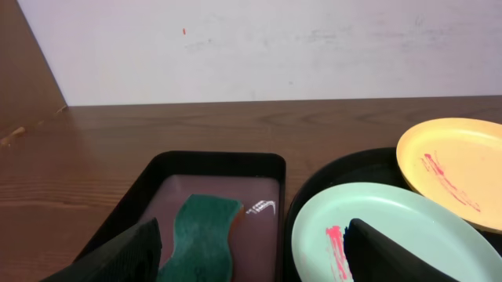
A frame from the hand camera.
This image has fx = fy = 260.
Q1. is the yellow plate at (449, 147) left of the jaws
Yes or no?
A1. no

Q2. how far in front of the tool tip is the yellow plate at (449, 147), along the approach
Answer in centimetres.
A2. 25 centimetres along the approach axis.

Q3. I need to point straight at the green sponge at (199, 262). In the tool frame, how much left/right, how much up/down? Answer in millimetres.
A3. The alignment correction needed for the green sponge at (199, 262) in the end effector's frame is 47 millimetres to the left and 128 millimetres down.

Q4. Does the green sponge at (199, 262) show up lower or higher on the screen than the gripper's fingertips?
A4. In the image, the green sponge at (199, 262) appears lower than the gripper's fingertips.

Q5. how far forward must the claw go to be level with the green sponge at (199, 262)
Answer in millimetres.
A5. 87 millimetres in the pointing direction.

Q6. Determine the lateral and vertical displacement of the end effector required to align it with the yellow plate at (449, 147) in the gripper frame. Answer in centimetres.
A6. Move 28 centimetres to the right and 9 centimetres down.

